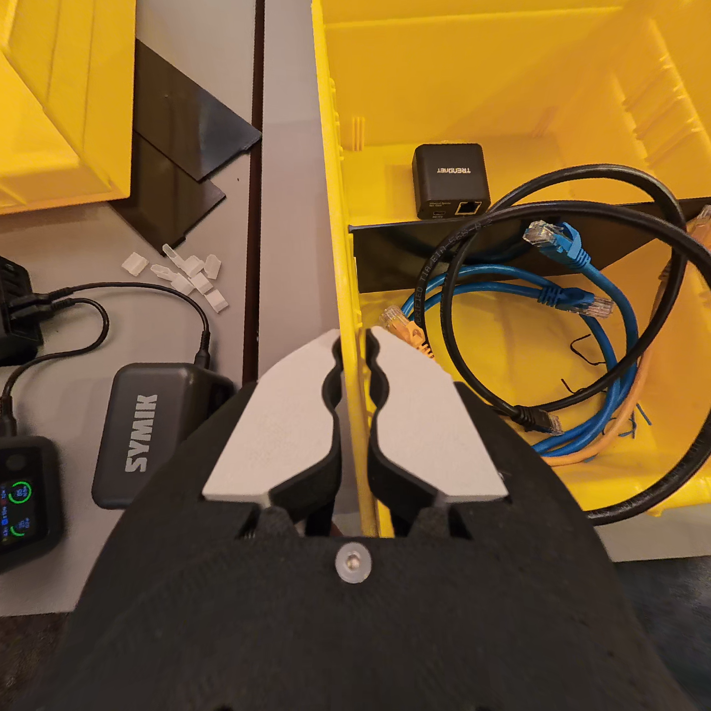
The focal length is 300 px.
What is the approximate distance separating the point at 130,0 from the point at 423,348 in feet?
1.426

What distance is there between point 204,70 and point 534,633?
42.9 centimetres

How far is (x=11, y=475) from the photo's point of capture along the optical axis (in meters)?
0.174

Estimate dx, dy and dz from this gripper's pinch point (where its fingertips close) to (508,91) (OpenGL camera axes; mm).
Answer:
(113, 185, -79)

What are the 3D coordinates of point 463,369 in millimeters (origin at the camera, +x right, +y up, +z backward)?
(60, -8, -167)

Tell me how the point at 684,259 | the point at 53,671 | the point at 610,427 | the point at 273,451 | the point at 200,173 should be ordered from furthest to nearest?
the point at 200,173, the point at 610,427, the point at 684,259, the point at 273,451, the point at 53,671

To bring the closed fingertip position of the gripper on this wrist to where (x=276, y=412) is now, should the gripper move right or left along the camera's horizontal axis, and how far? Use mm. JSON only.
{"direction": "left", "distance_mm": 22}

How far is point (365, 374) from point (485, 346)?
0.113m

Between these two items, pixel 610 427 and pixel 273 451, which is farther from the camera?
pixel 610 427

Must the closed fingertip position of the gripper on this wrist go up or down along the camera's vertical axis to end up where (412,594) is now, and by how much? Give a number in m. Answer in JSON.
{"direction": "down", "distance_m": 0.047}

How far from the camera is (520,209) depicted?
13.3 centimetres

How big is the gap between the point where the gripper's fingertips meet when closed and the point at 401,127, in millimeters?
199

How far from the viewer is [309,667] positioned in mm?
39

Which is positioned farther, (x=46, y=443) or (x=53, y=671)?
(x=46, y=443)

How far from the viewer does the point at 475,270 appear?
18.6 cm

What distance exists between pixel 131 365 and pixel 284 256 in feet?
0.414

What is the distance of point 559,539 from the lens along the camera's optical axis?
55 millimetres

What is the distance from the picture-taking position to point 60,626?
2.600 ft

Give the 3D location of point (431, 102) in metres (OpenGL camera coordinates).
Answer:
(0.057, 0.189, -0.222)

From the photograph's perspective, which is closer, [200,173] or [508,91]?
[508,91]

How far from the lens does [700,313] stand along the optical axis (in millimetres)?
167

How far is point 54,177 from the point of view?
20.1cm

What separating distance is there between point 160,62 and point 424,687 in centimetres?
44.9

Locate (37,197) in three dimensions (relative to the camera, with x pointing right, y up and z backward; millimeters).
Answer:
(-229, 113, -214)

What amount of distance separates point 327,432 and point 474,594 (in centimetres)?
4.4

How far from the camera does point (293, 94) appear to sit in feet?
0.882

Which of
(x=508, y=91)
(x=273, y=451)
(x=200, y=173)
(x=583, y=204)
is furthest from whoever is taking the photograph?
(x=200, y=173)
